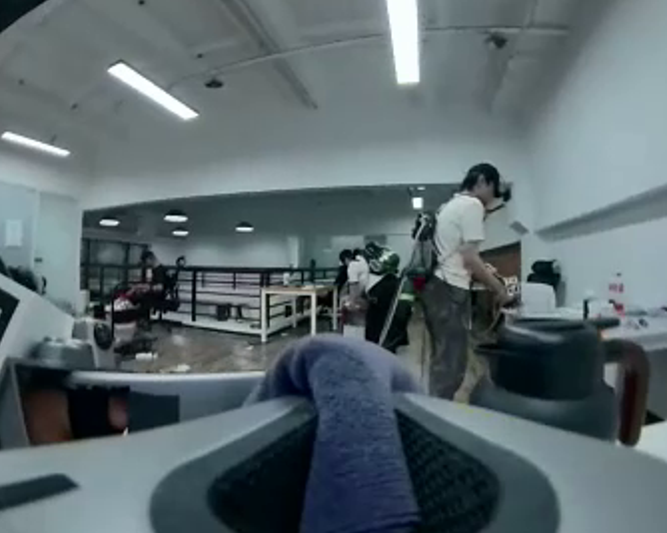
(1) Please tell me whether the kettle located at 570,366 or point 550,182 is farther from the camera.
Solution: point 550,182
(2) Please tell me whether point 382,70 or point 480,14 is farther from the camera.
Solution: point 382,70
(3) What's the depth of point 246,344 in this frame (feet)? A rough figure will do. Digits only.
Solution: 14
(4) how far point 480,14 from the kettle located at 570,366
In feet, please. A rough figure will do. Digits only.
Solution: 11
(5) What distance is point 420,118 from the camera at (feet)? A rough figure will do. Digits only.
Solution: 12
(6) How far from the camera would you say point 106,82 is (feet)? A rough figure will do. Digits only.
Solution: 12
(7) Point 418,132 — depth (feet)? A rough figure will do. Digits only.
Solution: 12
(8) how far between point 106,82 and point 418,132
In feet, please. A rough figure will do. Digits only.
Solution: 16
